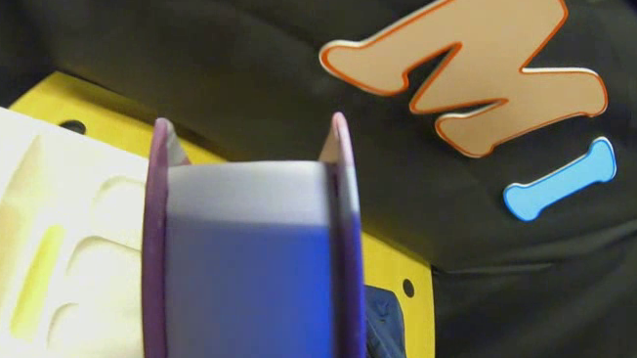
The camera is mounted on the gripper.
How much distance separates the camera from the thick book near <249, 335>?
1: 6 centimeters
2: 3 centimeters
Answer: 1: 6 centimeters
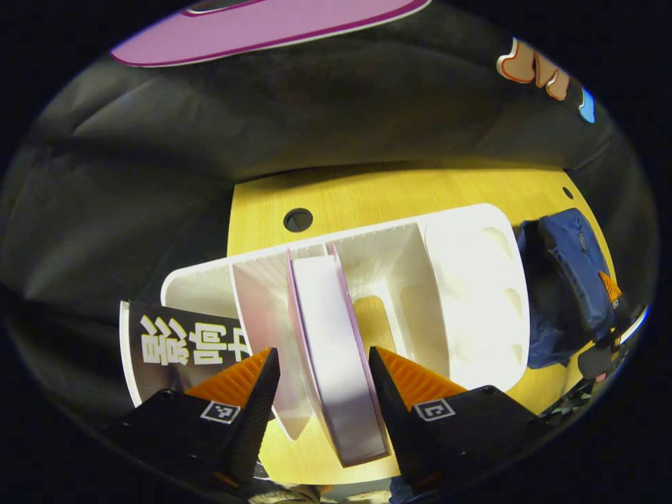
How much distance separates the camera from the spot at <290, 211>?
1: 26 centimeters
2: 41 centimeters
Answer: 2: 41 centimeters
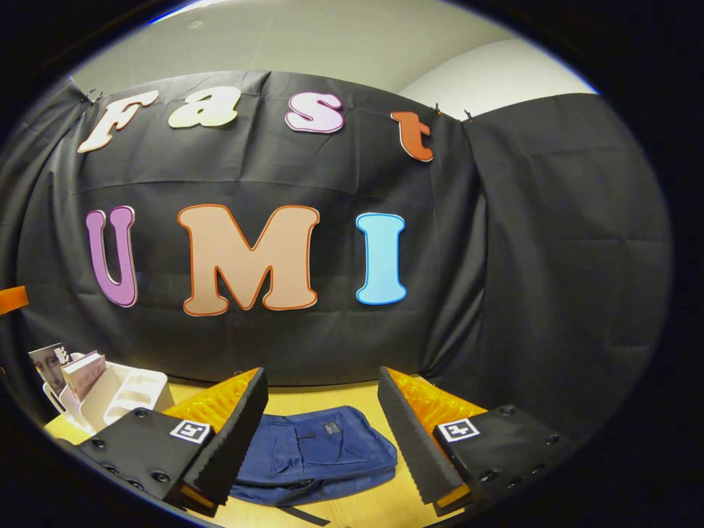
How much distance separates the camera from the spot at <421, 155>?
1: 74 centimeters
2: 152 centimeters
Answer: 1: 74 centimeters
